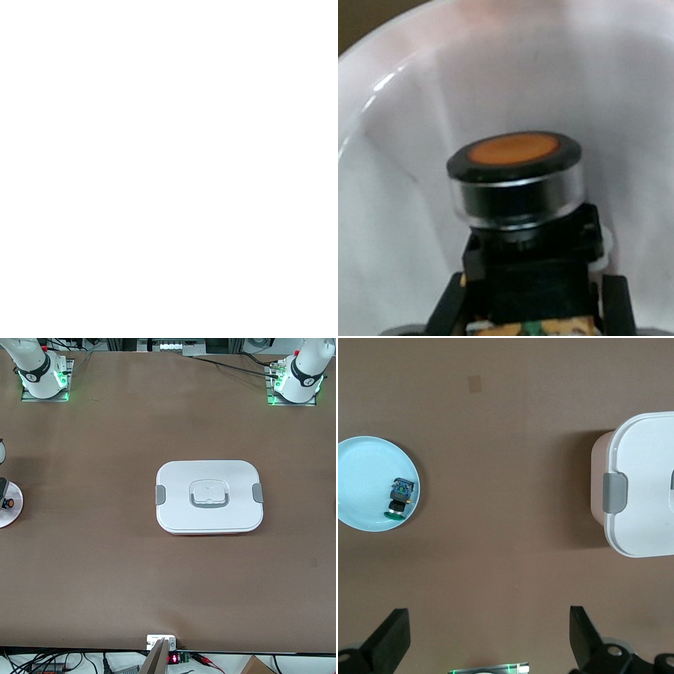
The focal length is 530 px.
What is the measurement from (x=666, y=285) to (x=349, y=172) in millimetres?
101

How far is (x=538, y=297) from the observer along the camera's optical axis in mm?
135

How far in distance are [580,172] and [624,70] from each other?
32 millimetres

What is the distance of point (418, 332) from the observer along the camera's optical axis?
13.1cm

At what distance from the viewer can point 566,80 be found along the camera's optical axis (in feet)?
0.479

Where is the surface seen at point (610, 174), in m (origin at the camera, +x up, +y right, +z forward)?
(-0.002, 0.031, 0.153)

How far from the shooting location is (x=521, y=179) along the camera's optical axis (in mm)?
124

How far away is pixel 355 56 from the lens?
5.92 inches

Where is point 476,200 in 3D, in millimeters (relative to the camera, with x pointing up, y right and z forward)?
(-7, -7, 129)

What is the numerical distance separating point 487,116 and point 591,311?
61 mm

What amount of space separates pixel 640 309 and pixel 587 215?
0.139ft

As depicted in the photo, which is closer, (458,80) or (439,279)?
(458,80)

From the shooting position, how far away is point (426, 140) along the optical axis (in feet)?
0.528

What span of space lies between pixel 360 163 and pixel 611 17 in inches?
3.38

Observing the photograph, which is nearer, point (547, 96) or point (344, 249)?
point (547, 96)

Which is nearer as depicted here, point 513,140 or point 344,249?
point 513,140

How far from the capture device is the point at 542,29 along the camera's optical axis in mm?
143

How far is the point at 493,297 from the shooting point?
0.135 m

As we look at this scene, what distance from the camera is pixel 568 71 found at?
0.476 feet

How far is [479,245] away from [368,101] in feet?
0.173

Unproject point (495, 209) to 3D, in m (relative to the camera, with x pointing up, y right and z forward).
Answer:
(-0.010, -0.002, 0.128)
